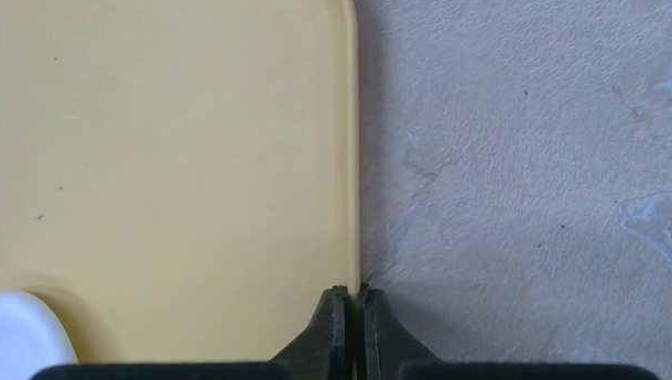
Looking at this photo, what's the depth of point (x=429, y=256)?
approx. 0.147 metres

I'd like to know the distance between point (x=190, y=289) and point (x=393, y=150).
approx. 0.084 metres

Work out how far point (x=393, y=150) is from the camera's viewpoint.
approx. 0.147 metres

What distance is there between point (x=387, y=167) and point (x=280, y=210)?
approx. 0.037 metres

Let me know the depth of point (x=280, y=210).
approx. 0.155 metres

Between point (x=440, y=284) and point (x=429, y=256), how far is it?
approx. 0.010 metres

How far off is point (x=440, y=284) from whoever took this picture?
approx. 0.147 metres

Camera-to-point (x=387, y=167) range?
approx. 0.148 metres

